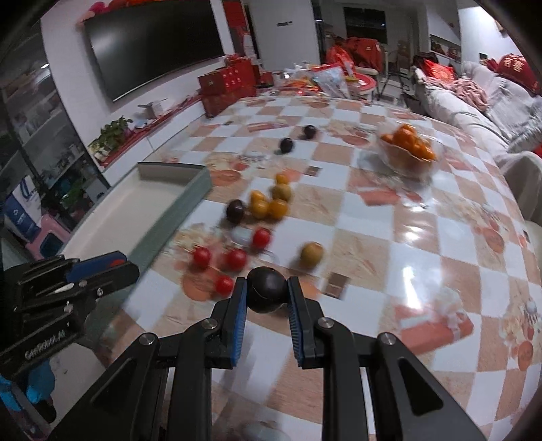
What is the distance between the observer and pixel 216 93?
192.3 cm

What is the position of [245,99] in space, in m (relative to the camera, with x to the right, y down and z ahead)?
(-0.069, -0.441, 0.592)

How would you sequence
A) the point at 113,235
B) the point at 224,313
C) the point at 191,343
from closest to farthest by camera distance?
1. the point at 191,343
2. the point at 224,313
3. the point at 113,235

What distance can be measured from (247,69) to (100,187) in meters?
2.164

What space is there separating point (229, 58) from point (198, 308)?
11.464 feet

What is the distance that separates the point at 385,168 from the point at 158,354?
0.342 m

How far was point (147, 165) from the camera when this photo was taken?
13.59 inches

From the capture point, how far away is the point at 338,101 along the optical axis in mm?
459

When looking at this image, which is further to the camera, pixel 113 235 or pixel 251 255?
pixel 113 235

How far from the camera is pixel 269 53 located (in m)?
3.361

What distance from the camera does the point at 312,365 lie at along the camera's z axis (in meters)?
0.065

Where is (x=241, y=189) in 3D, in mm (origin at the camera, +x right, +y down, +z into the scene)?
(-35, -61, 292)

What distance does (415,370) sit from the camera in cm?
4.6

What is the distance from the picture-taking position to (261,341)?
0.527 ft

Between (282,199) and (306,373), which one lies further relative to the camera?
(282,199)

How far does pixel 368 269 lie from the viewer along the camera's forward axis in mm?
183

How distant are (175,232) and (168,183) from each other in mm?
127

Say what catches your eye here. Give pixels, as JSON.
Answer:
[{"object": "red cushion", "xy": [516, 66]}]
